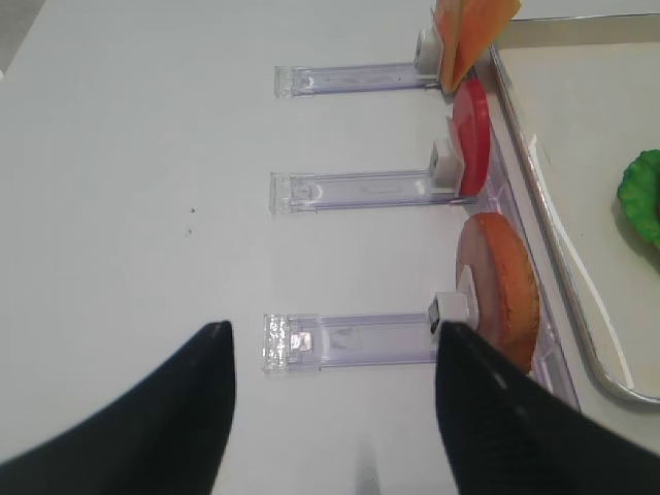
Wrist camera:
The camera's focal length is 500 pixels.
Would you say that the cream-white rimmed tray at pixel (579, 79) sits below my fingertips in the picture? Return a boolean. False.
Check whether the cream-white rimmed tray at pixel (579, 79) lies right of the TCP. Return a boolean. True
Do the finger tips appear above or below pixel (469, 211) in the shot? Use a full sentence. The finger tips appear below pixel (469, 211) in the shot.
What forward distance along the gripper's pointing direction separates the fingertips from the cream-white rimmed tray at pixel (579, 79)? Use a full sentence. The forward distance from the fingertips along the tool axis to the cream-white rimmed tray at pixel (579, 79) is 380mm.
